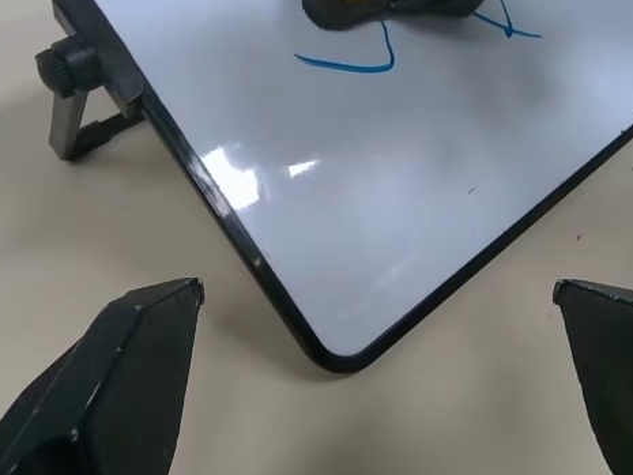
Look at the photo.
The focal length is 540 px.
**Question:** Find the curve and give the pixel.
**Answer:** (357,68)

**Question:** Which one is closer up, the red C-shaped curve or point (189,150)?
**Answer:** The camera can't see the red C-shaped curve from here.

